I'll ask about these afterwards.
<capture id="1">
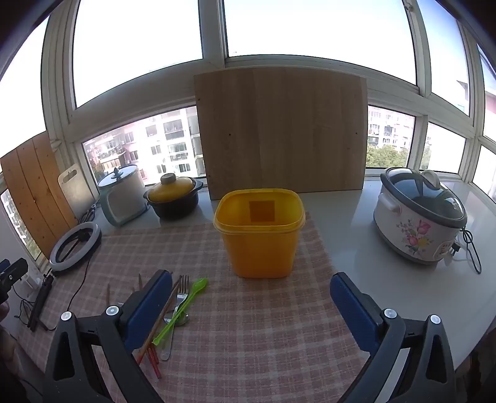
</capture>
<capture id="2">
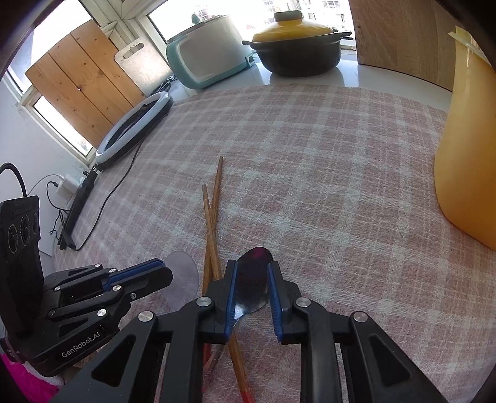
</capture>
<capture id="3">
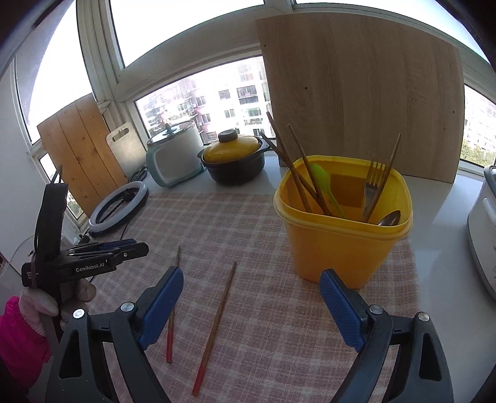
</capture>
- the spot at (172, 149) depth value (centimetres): 48.5
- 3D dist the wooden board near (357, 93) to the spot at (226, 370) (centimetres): 56.1
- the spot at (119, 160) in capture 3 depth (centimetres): 62.9
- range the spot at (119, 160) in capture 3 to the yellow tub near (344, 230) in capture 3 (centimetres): 81.9
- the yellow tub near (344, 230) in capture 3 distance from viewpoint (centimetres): 14.4
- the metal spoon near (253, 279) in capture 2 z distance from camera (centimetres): 12.8
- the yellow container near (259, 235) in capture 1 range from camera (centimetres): 28.0
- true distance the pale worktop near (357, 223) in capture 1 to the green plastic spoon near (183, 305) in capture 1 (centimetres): 47.3
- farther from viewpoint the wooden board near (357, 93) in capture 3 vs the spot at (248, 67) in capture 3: spot at (248, 67) in capture 3
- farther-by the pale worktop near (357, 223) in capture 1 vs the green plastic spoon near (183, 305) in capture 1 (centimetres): 15.9
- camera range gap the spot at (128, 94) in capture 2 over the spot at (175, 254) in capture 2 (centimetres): 25.9
